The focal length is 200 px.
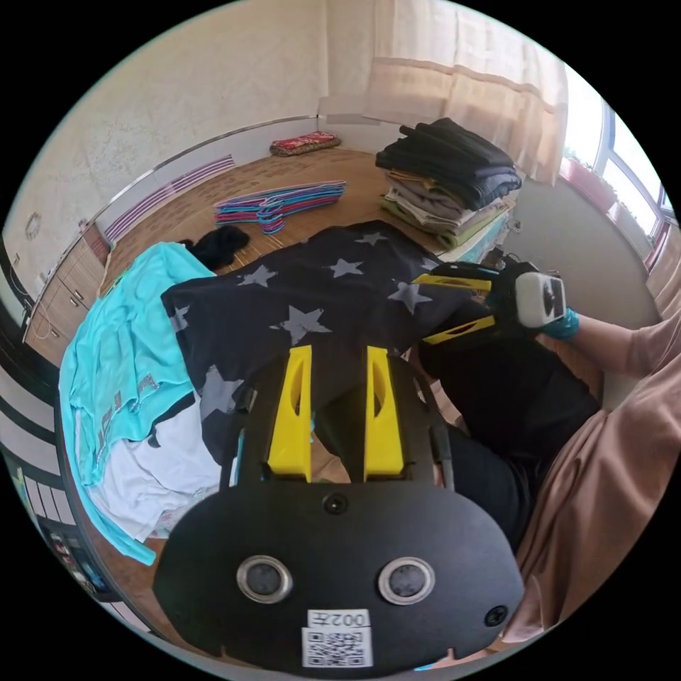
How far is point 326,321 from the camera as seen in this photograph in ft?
1.014

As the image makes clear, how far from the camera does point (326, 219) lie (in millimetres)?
546

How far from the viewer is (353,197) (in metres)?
0.643

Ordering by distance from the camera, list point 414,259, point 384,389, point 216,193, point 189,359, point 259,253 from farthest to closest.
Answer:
point 216,193, point 259,253, point 414,259, point 189,359, point 384,389

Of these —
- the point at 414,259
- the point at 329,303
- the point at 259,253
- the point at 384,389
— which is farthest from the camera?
the point at 259,253

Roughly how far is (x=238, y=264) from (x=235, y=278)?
5.45 inches

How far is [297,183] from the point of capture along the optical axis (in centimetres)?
76.4

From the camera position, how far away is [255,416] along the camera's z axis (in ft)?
0.248

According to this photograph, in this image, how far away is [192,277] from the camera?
32.3 cm

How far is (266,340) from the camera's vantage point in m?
0.281

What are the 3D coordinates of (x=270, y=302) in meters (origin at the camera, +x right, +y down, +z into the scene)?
(-0.124, -0.075, 0.320)

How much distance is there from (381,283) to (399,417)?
1.014 feet

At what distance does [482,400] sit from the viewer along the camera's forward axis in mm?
266

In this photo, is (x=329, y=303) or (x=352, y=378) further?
(x=329, y=303)

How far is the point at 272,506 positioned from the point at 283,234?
2.001 ft

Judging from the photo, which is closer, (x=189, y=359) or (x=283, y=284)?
(x=189, y=359)

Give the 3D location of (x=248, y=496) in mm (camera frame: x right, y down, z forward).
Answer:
(-28, 44, 45)

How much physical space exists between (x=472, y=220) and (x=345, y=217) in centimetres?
39.7

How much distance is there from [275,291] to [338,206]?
48.4 centimetres

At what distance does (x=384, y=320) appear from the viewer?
12.06 inches

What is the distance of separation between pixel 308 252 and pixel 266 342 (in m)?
0.239

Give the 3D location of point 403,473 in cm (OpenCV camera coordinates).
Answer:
(2.0, 4.3, 5.9)

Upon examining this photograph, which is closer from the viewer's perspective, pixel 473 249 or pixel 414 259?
pixel 414 259
